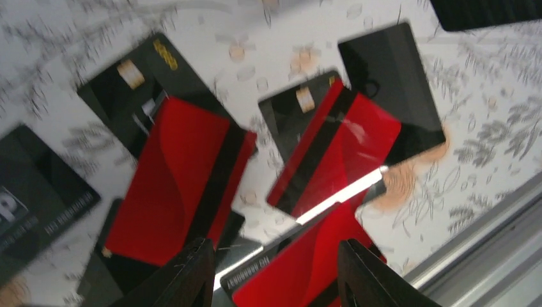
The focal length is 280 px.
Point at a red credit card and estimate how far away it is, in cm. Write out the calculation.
Position in the image: (176, 207)
Opposite edges: (152, 263), (213, 113)
Size in the image = √((213 − 152)² + (263 − 113)²) = 162 px
Actual size ≈ 8.7 cm
Depth = focal length × actual size ÷ size in the image = 280 × 8.7 ÷ 162 = 15.0 cm
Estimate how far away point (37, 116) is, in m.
0.14
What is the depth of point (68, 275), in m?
0.14
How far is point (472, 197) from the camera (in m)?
0.19
